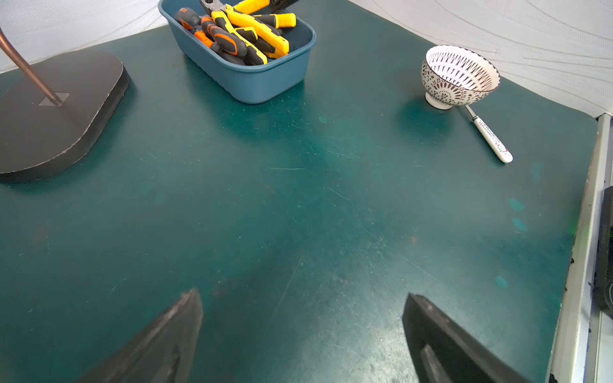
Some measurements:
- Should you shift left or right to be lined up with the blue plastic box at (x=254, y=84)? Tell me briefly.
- Left!
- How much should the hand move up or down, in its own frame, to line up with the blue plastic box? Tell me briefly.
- 2.8 inches up in the tool frame.
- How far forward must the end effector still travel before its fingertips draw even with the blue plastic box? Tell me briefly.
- 10.2 inches along the approach axis.
